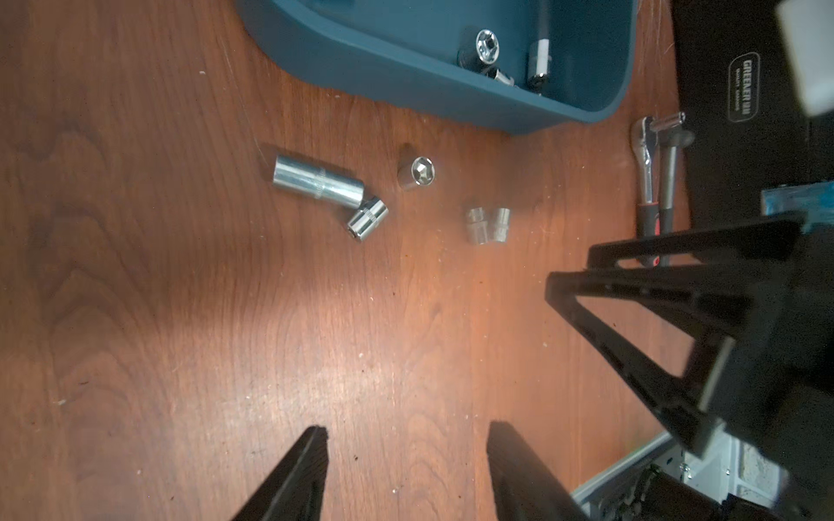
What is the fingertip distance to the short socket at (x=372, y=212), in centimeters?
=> 11.5 cm.
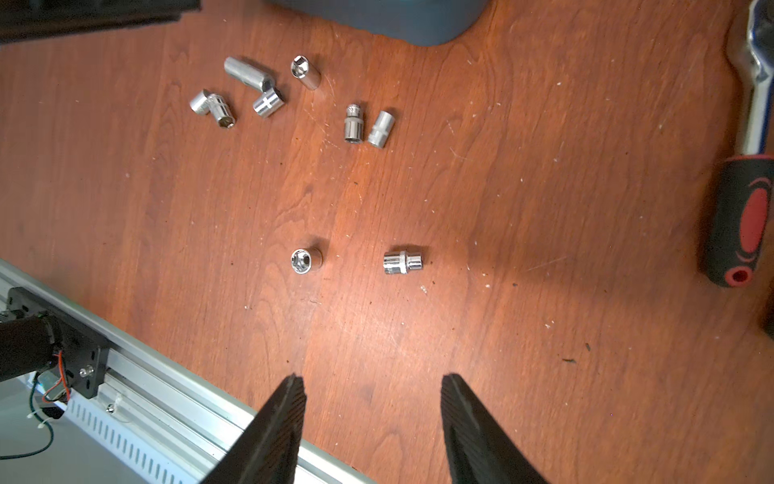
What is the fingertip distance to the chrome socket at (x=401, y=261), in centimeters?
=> 11.2 cm.
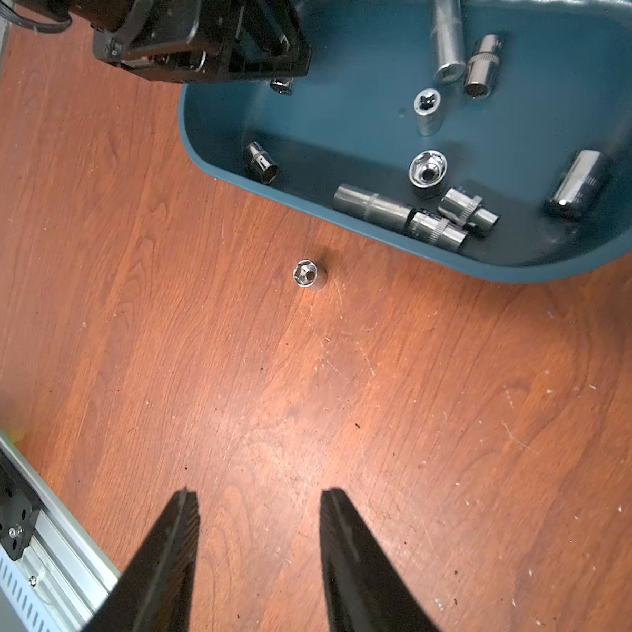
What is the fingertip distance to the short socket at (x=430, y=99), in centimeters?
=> 21.3 cm.
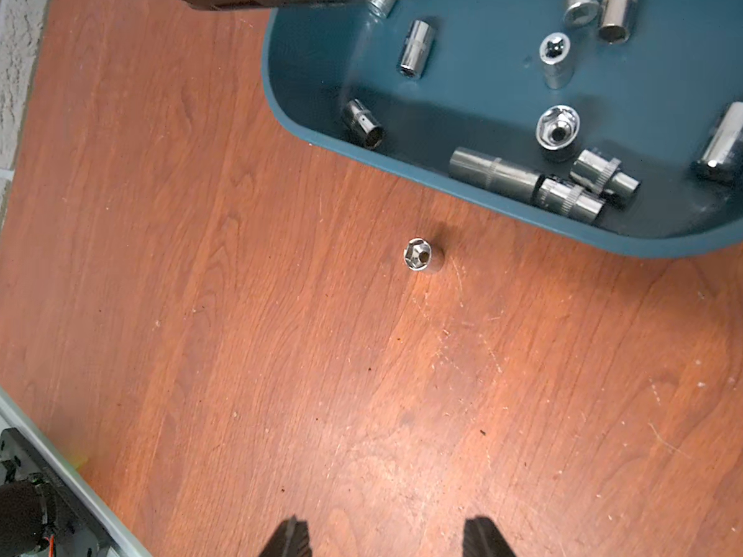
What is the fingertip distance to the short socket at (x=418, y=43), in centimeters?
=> 24.3 cm.
